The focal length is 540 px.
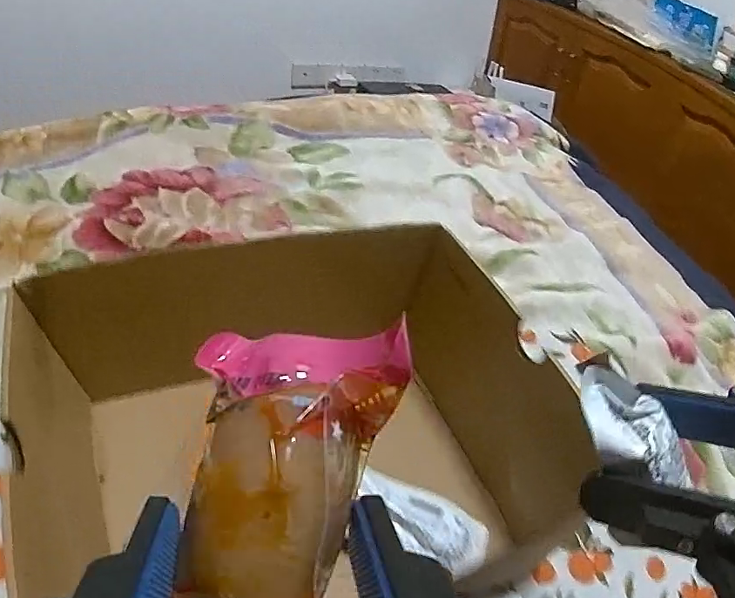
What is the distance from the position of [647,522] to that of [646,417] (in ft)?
0.10

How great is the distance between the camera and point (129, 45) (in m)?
1.36

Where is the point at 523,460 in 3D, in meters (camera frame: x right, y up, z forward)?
(0.109, -0.105, 0.342)

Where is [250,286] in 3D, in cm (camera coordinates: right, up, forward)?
(-8.1, 0.9, 36.5)

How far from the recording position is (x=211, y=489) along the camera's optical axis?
0.10 metres

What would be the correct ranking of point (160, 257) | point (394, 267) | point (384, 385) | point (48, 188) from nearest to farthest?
point (384, 385)
point (160, 257)
point (394, 267)
point (48, 188)

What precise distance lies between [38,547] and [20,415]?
0.07 metres

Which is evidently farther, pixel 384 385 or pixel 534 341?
pixel 534 341

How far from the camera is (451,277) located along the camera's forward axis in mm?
400

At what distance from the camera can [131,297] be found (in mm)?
324

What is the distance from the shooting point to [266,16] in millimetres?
1505

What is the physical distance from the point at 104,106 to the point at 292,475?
65.94 inches

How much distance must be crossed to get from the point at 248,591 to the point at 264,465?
1.00 inches

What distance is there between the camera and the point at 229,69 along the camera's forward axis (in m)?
1.56

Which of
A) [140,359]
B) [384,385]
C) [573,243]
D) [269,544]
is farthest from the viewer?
[573,243]

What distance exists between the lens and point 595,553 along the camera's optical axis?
13.96 inches

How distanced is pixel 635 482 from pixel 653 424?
0.02 metres

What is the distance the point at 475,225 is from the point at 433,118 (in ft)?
1.09

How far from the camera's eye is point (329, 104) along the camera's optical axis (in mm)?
902

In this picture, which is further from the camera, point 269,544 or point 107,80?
point 107,80

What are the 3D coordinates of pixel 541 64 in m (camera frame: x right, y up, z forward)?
(0.632, 0.828, 1.688)

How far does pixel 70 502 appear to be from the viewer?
0.822 ft

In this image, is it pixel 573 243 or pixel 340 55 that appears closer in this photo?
pixel 573 243
